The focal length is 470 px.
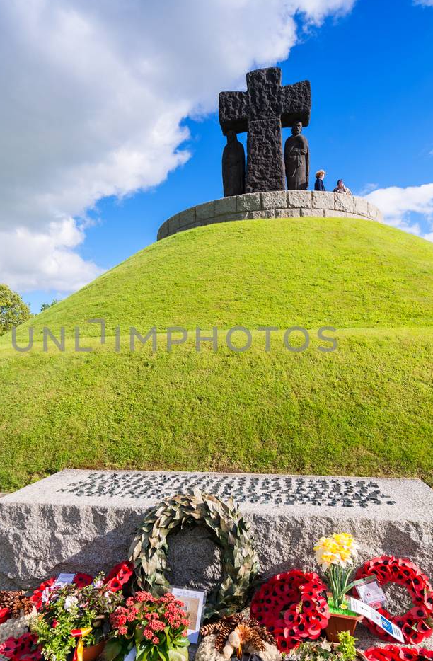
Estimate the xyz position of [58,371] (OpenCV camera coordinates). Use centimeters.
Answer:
(-347, 90, 992)

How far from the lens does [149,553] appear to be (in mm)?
4500

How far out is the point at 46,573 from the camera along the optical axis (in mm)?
5181

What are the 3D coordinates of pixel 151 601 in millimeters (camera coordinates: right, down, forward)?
(-587, 2416, 4108)

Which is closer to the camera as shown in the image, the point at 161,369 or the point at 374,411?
the point at 374,411

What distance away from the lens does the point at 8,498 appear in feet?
17.7

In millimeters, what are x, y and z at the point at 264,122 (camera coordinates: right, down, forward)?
(2006, -9098, 20818)

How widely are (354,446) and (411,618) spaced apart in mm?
3095

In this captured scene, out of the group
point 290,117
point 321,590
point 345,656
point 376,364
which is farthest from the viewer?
point 290,117

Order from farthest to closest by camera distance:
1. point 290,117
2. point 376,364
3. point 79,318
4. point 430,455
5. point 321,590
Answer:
point 290,117 → point 79,318 → point 376,364 → point 430,455 → point 321,590

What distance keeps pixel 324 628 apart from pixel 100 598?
2012 mm

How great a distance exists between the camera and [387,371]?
29.8ft

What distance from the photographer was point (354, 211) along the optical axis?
22.1 m

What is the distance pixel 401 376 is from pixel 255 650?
6.13 m

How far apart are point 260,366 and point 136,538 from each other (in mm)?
5254

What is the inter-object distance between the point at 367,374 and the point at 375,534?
4.48 meters

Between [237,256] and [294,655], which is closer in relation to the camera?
[294,655]

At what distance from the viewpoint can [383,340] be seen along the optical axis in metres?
10.1

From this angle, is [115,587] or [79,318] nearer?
[115,587]

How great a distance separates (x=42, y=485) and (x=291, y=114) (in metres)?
19.6

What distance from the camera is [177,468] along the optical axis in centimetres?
729

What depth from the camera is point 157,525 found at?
14.9 feet

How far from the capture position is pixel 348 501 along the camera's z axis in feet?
18.0
